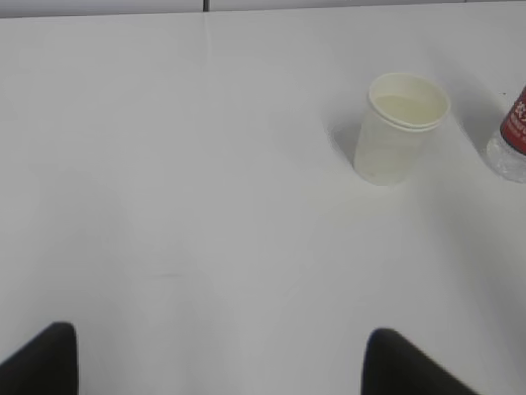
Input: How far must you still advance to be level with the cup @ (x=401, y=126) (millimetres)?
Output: 323 mm forward.
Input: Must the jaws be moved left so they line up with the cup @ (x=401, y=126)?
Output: nope
